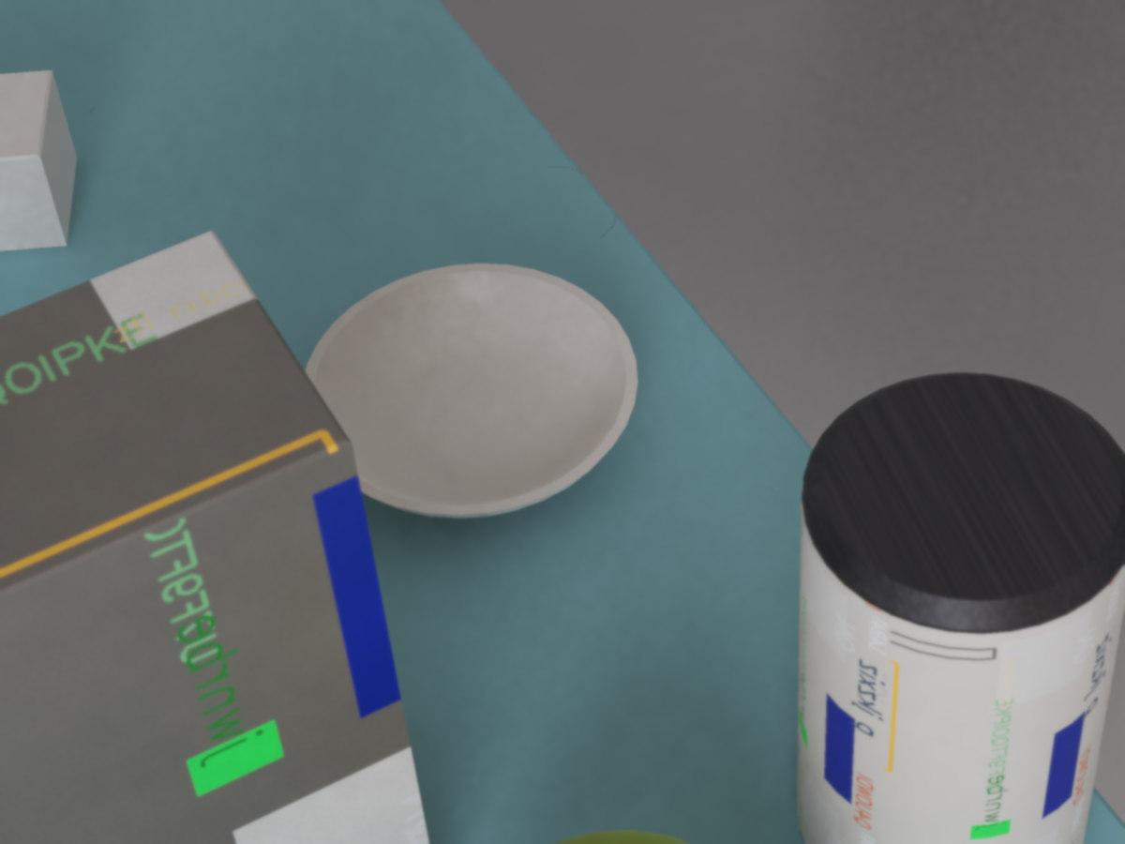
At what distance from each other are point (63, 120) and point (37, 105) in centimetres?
2.1

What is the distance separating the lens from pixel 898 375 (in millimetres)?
1711

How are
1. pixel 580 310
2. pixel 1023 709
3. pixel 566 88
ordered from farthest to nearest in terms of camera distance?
pixel 566 88, pixel 580 310, pixel 1023 709

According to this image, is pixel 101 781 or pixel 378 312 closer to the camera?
pixel 101 781

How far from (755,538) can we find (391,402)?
107 mm

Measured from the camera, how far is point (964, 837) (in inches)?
20.83

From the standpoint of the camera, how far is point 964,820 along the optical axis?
1.719 feet

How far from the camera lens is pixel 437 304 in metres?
0.687

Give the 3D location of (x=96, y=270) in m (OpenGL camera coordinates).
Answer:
(-0.134, 0.043, -0.722)

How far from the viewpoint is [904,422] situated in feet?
1.655

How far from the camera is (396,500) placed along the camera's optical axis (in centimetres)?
63.4

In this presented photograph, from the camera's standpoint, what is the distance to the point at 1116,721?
1516 millimetres

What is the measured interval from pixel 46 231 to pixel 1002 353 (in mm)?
1092

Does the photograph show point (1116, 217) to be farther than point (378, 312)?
Yes

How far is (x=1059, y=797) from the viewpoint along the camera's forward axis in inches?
20.86

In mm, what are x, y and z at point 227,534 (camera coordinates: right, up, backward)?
(-60, -20, -448)

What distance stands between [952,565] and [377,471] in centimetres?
21.6
